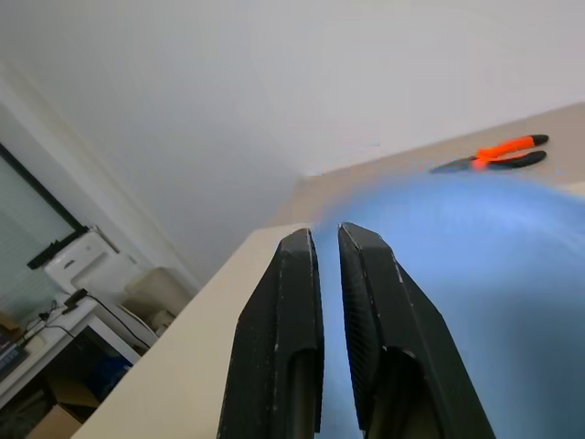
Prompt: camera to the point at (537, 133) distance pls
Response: 47.8 cm

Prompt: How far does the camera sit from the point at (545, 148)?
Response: 44.2 cm

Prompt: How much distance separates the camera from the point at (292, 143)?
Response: 81.7 cm

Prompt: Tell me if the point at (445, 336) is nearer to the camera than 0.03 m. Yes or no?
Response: No

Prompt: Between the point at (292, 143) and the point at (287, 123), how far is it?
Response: 4.6 cm

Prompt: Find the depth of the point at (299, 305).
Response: 6.6 cm

